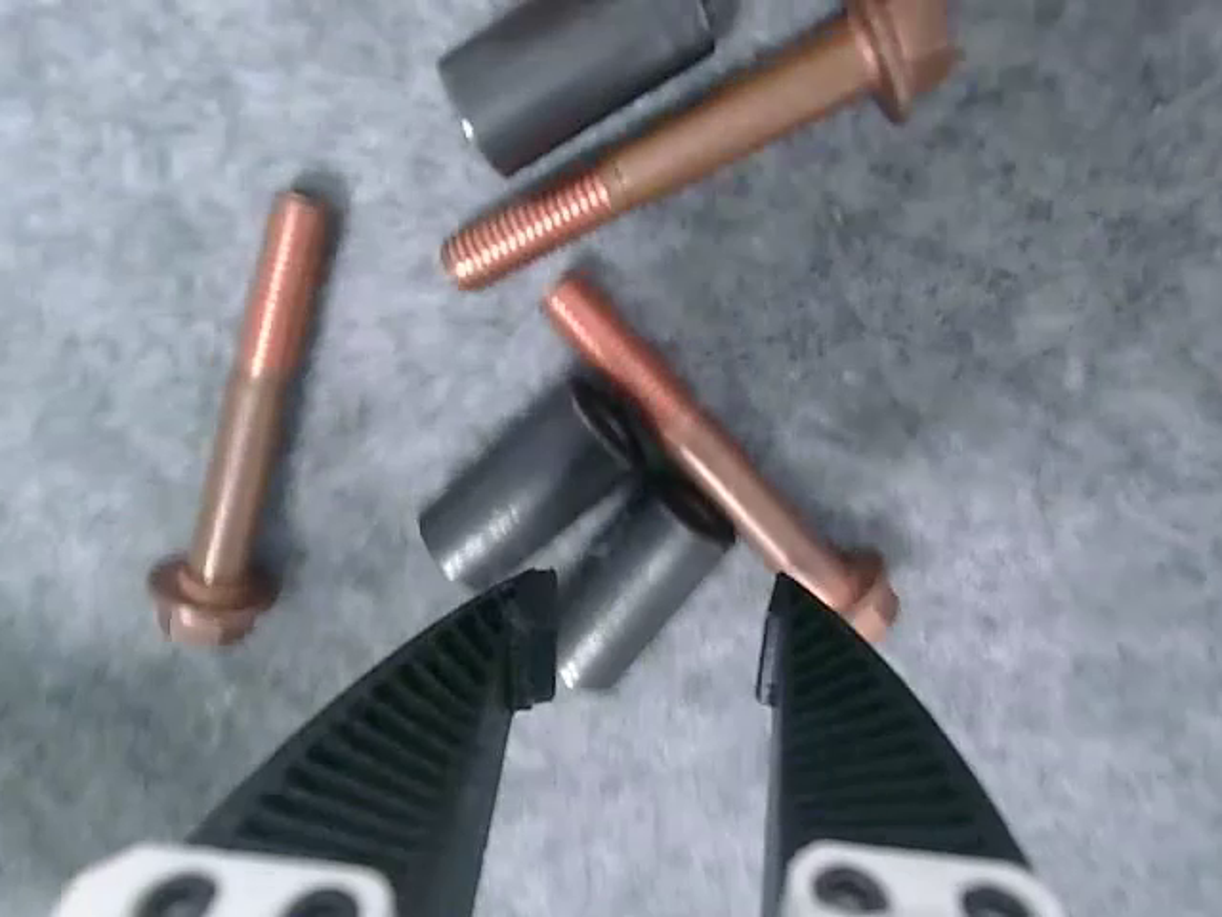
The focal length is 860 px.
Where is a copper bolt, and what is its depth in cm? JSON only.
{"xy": [715, 461], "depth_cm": 13.3}
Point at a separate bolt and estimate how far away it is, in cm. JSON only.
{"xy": [245, 421], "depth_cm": 13.6}
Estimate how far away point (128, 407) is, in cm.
14.6
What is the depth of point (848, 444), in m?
0.14
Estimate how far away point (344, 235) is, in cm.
13.5
